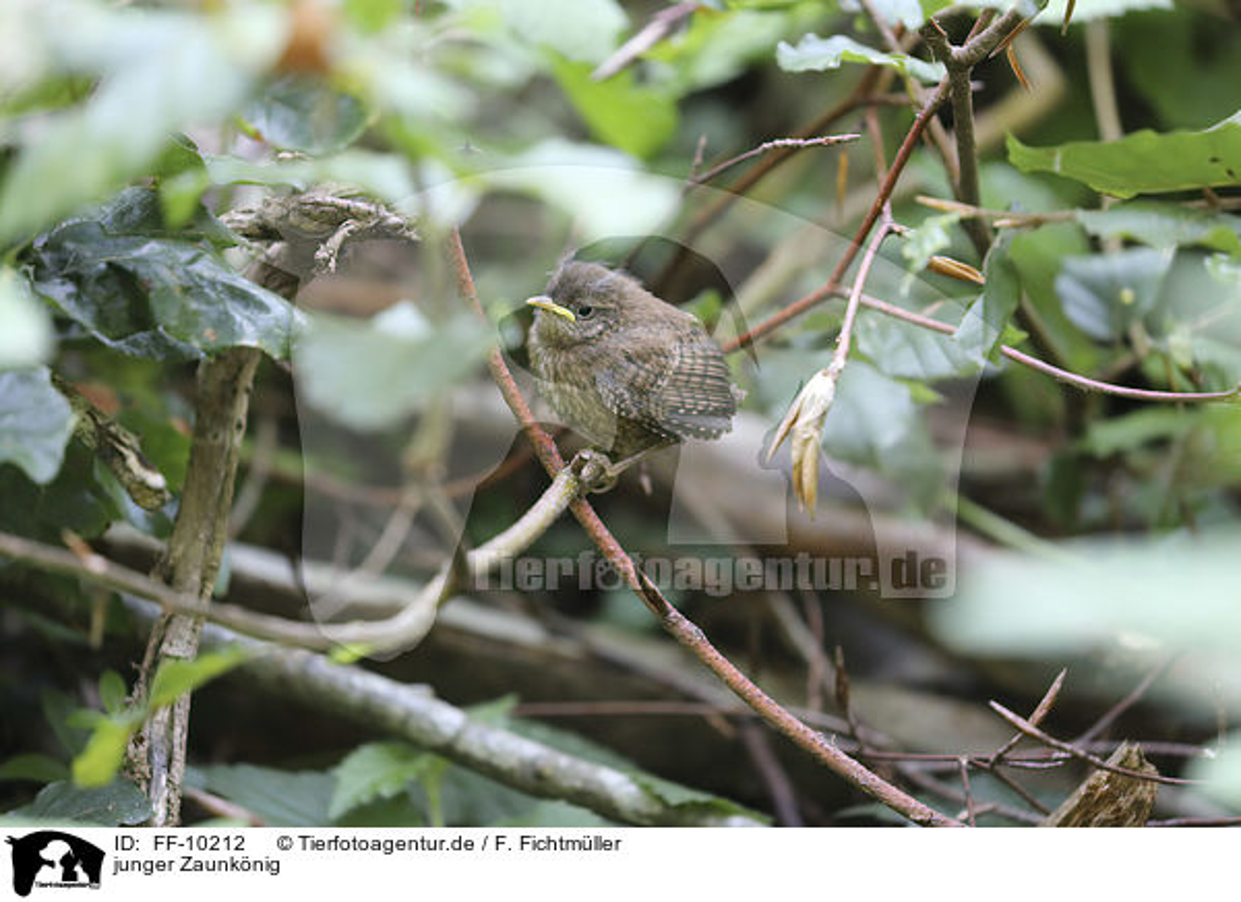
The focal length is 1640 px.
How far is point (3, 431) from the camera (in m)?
0.422
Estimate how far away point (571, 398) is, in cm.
51.2
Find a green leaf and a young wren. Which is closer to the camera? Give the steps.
Green leaf: pixel (156, 288), depth ≈ 46.0 cm
Young wren: pixel (627, 363), depth ≈ 51.2 cm
Comparison: 46.0 < 51.2
Closer: green leaf
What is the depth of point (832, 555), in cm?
66.1
